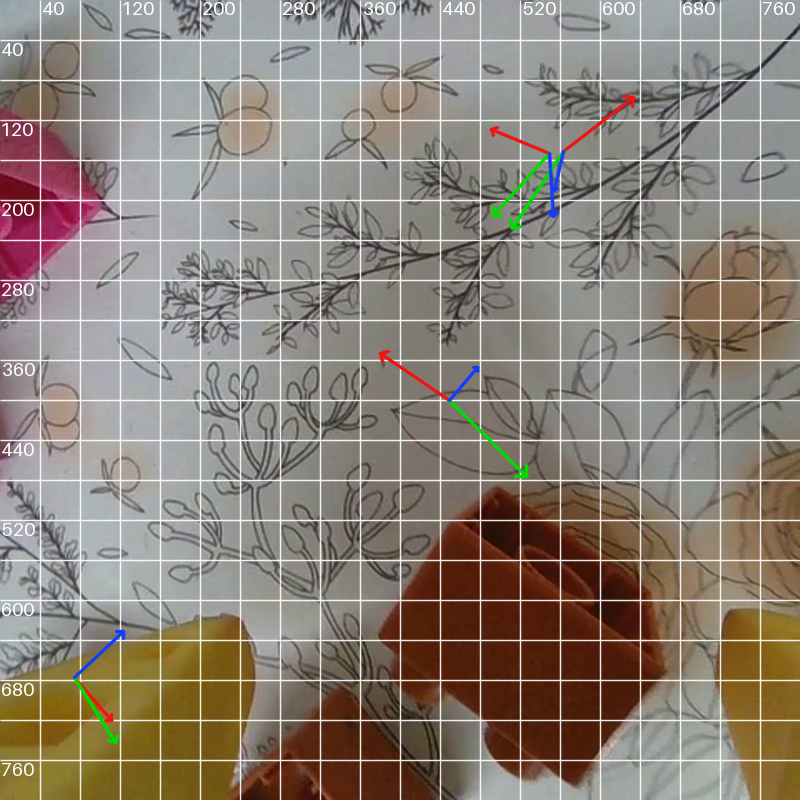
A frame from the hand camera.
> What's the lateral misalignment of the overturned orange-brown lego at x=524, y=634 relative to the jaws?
0.4 centimeters right, more or less.
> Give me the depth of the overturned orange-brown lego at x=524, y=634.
It's about 8.0 centimeters away.
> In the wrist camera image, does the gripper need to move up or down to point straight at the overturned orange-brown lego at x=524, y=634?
Up from the camera's view.
